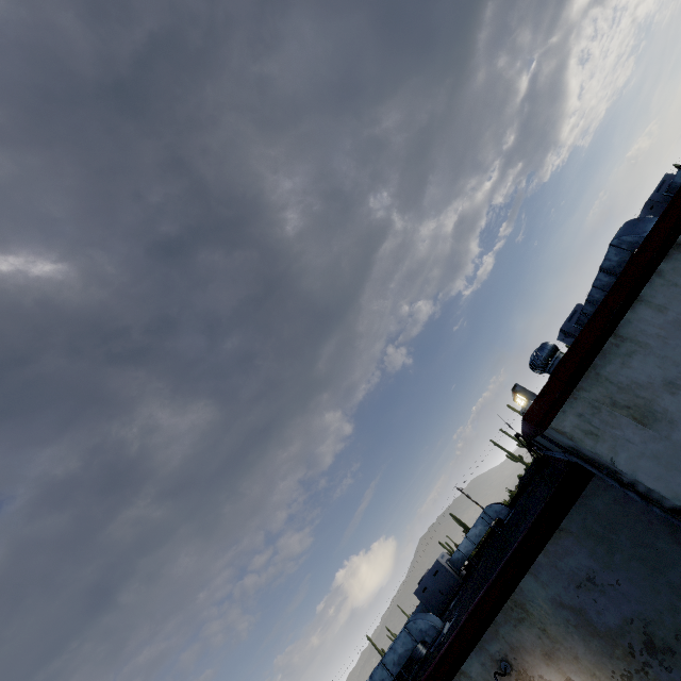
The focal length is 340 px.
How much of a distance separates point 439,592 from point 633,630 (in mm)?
7940

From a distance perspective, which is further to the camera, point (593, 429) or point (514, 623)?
point (514, 623)

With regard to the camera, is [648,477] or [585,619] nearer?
[648,477]

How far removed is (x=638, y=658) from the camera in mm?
4145

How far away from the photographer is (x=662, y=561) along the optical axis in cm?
427

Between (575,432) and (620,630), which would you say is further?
(620,630)

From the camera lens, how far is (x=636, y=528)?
14.6ft

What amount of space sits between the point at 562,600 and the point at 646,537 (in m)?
1.37

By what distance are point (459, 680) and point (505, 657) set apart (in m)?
0.78

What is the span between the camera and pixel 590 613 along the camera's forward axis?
4441 millimetres

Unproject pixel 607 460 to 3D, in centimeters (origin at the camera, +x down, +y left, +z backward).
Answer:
(125, -278, -354)

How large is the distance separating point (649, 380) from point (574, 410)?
2.51ft

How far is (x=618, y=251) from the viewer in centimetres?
670

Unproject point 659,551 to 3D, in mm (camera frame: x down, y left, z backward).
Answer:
(2673, -4033, -4309)

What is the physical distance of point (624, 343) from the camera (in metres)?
3.75

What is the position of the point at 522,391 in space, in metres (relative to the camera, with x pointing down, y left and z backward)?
(2.77, -9.99, -18.64)

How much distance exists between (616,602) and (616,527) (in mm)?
897

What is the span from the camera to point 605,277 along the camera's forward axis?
25.3 ft

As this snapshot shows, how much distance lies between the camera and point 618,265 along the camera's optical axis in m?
7.08

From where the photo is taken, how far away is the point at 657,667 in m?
4.06

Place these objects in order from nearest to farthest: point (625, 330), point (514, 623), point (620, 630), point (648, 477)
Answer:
point (648, 477) → point (625, 330) → point (620, 630) → point (514, 623)

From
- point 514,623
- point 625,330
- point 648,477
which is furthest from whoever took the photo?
point 514,623

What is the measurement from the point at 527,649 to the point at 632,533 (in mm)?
2115
